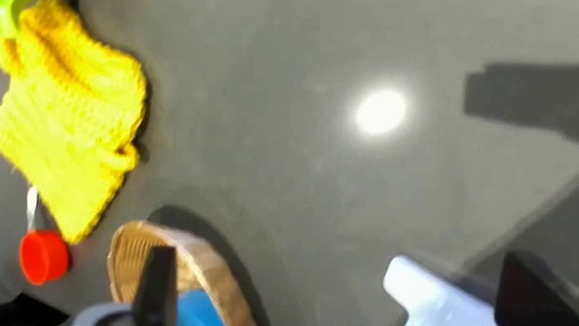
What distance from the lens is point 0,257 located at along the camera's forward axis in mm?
849

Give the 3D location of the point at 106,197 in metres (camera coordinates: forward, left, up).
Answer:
(0.618, 0.193, -0.037)

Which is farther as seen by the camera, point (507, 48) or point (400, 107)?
point (400, 107)

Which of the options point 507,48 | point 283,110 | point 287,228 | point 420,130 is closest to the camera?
point 507,48

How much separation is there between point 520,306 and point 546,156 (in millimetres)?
239

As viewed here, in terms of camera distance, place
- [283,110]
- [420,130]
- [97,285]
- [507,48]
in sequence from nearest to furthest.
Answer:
[507,48] → [420,130] → [283,110] → [97,285]

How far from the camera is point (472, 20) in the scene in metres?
0.367

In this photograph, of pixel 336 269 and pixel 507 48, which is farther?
pixel 336 269

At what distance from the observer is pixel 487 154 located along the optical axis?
0.390 metres

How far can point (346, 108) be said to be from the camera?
1.425ft

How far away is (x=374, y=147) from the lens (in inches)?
17.03

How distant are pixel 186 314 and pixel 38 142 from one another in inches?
10.43

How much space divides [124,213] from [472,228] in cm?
37.5

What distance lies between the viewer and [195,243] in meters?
0.537

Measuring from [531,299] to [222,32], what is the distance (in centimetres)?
36.8

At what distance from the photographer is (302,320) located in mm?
537

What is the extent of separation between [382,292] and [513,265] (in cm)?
32.5

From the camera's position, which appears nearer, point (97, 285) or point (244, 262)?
point (244, 262)

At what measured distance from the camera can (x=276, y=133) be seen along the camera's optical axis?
0.477 m

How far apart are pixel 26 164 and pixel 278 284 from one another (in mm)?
340

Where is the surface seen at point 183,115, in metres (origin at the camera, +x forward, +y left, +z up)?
(0.531, 0.094, 0.042)

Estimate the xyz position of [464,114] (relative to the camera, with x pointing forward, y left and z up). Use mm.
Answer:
(389, -107, 29)

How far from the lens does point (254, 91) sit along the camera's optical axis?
0.475 metres
